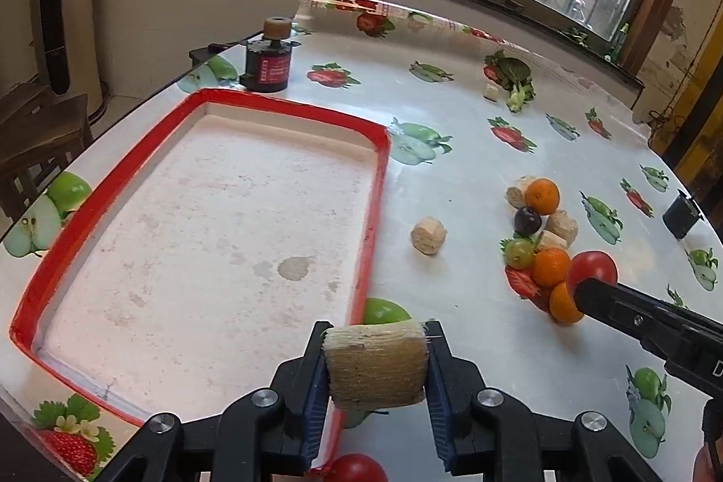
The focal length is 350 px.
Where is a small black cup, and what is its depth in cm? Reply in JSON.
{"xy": [675, 216], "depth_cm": 43.3}
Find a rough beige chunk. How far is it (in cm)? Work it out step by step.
Location: (429, 231)
Edges: (419, 250), (437, 220)
Apparent size = √((437 - 419)² + (250 - 220)²) = 35 px
Real size ≈ 2.7 cm
Depth = focal length × real size / apparent size = 350 × 2.7 / 35 = 27.0 cm
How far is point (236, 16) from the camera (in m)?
1.229
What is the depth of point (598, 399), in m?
0.215
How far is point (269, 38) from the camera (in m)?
0.343
